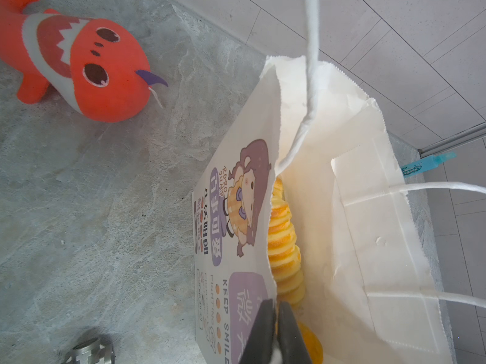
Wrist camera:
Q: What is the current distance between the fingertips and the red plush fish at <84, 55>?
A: 32.1 cm
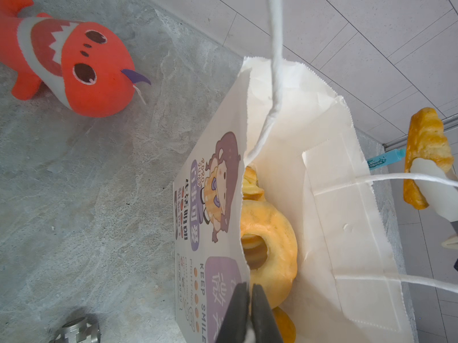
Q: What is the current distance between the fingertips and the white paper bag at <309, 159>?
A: 14.4 cm
